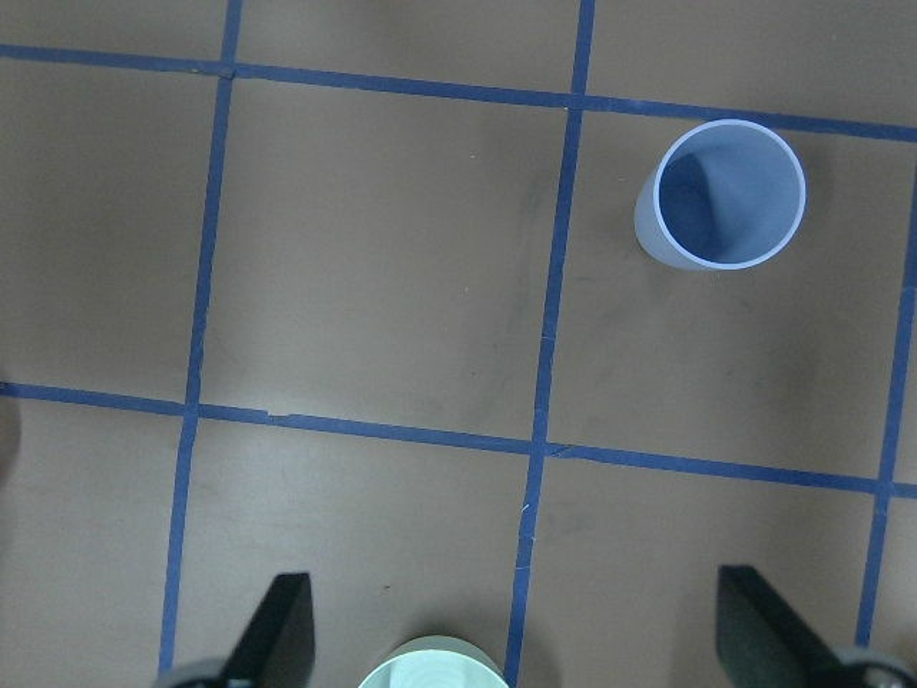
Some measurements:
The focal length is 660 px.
How far off are the gripper fingertips from the outer blue cup at <721, 204>? Round it.
About 35 cm.

